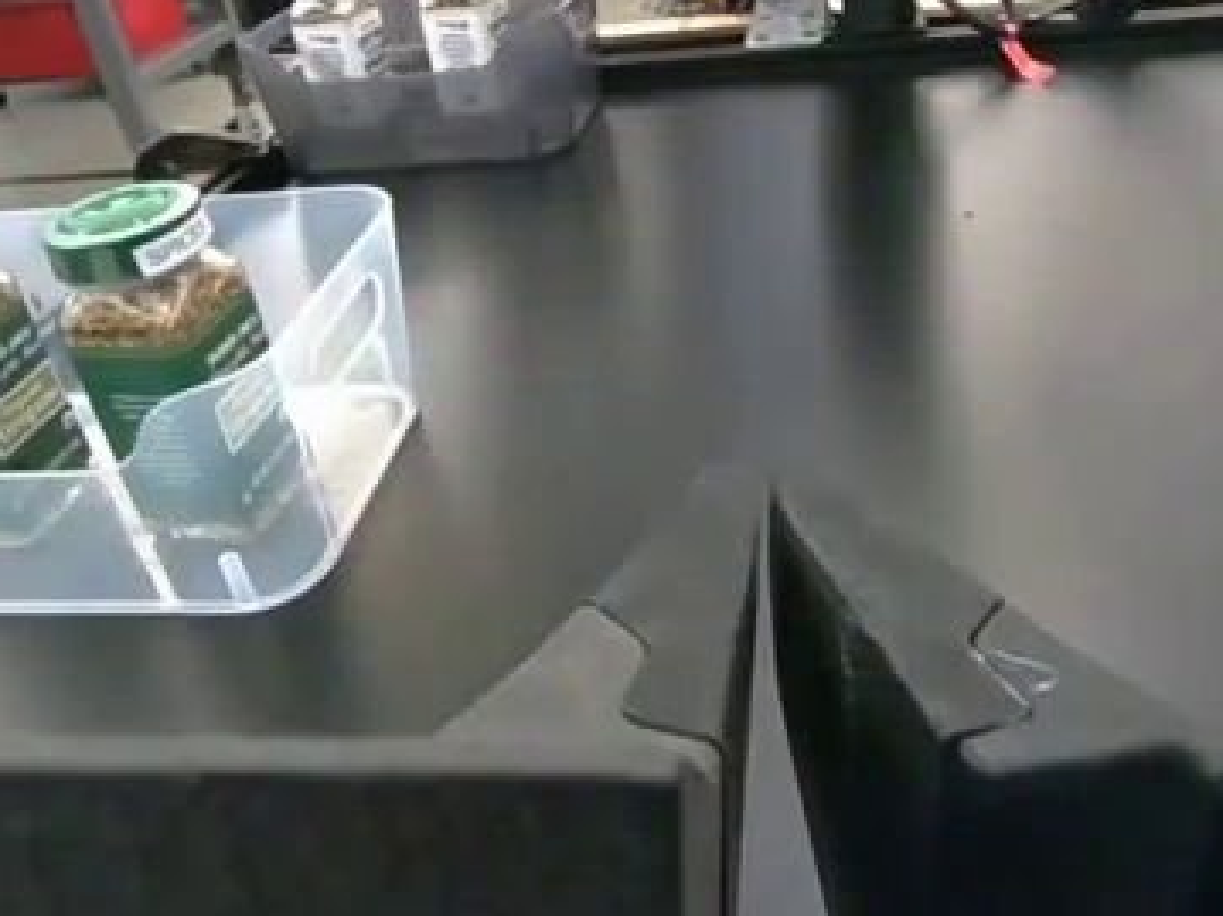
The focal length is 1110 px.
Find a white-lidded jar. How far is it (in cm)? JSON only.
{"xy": [335, 22], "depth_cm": 66.6}
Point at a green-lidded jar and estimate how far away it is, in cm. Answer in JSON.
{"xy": [161, 325], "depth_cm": 31.3}
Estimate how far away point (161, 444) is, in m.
0.29
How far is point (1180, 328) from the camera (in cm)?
39.7
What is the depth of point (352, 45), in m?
0.67
